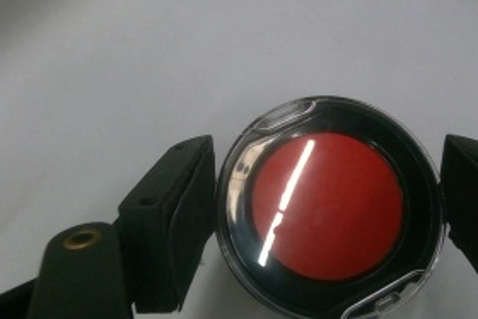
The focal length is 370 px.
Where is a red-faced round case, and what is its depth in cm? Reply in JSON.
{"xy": [328, 210], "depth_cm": 8.5}
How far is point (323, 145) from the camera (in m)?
0.090
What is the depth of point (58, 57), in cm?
16.1
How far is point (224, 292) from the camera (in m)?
0.125
